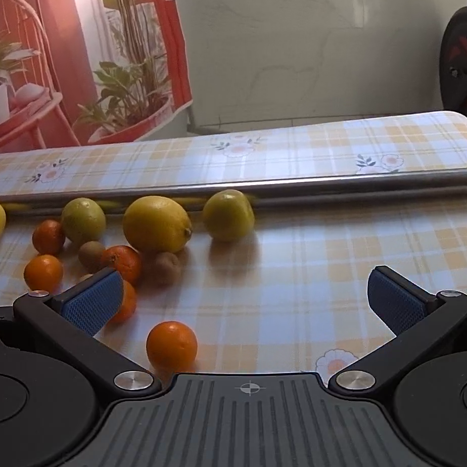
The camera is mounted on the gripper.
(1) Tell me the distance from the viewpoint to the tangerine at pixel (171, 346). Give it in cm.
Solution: Roughly 23.1 centimeters from the viewpoint.
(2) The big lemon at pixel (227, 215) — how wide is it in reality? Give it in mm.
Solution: Probably around 44 millimeters.
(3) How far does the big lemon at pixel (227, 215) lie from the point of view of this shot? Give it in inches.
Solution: Close to 12.8 inches.
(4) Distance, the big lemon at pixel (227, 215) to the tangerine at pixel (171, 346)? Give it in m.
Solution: Looks like 0.128 meters.
